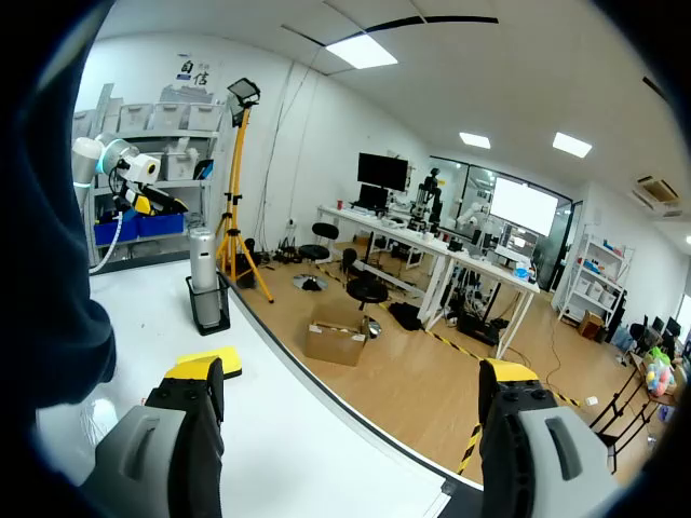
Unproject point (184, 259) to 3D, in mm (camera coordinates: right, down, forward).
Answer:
(-569, -16, 623)

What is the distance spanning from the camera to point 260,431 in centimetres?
22.9

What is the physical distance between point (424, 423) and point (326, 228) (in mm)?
1920

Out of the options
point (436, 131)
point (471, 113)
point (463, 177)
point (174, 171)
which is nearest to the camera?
point (174, 171)

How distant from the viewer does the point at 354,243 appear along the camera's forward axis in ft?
13.55

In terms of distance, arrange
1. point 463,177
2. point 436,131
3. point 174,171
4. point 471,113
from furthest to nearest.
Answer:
point 463,177
point 436,131
point 471,113
point 174,171

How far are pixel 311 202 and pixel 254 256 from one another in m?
1.25

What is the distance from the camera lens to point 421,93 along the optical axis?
8.127 feet

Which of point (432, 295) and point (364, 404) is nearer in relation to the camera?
point (364, 404)

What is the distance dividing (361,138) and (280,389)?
3.80 metres

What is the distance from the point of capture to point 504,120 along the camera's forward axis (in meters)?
2.29

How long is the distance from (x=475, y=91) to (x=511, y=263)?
215.4cm

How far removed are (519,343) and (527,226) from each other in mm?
1305

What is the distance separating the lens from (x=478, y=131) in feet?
10.21

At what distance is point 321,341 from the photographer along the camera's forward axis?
4.292 ft

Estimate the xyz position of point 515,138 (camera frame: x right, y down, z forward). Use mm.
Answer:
(2795, -2139, 2681)

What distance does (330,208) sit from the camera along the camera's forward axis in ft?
8.10

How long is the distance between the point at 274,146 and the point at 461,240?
2572 mm

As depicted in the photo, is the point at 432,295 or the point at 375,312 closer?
the point at 432,295

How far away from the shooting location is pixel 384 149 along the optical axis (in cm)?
389.6

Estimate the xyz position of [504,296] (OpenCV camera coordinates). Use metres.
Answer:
(2.557, 0.535, 3.155)

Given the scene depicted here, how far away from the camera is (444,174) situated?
515.0cm

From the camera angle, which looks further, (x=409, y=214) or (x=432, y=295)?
(x=409, y=214)
